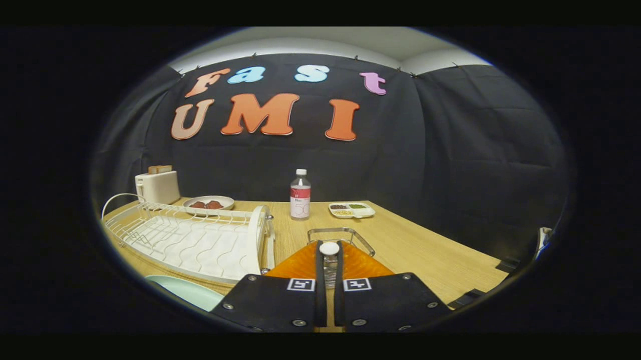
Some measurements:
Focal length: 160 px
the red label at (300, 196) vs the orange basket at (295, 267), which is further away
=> red label
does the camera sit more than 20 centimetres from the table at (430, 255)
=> Yes.
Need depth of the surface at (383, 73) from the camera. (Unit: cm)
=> 71.2
